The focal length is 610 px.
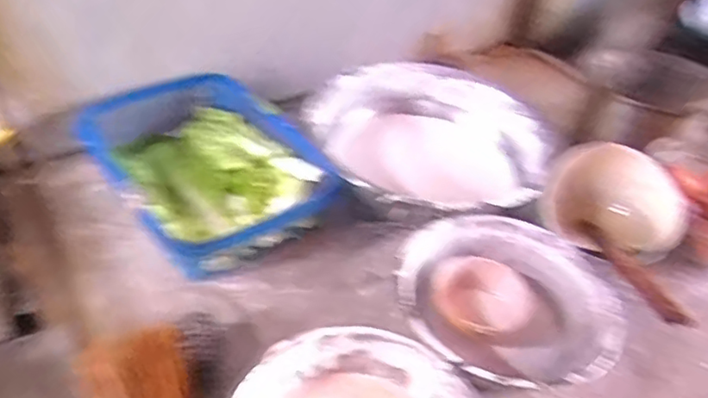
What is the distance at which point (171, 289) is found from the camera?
75.0 centimetres

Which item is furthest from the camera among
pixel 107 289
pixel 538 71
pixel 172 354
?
pixel 538 71

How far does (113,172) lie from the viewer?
821mm

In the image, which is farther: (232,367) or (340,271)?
(340,271)

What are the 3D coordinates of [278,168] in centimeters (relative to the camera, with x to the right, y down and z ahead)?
(-11.0, -4.5, 89.4)

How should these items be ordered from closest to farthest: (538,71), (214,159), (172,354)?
(172,354) → (214,159) → (538,71)

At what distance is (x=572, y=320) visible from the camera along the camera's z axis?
0.759m

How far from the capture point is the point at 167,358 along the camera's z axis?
0.624m

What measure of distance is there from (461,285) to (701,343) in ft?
1.057

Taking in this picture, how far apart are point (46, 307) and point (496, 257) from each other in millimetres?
562

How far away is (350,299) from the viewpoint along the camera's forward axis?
2.550ft

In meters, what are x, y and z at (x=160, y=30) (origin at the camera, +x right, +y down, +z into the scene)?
(-0.274, -0.239, 0.870)

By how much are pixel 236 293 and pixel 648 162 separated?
0.587 metres

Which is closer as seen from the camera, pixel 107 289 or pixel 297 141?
pixel 107 289

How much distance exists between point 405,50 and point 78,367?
33.99 inches

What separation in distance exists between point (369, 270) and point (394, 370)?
18.5 cm

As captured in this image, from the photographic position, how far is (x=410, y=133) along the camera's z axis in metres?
1.016

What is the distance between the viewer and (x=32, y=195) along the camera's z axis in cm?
86.6

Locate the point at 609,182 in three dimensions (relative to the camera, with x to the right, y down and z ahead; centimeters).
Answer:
(34.7, -2.3, 84.1)

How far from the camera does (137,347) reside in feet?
2.030

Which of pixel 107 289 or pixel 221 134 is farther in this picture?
pixel 221 134

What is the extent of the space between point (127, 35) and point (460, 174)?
52.2 centimetres

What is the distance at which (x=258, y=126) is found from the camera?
92.6 centimetres
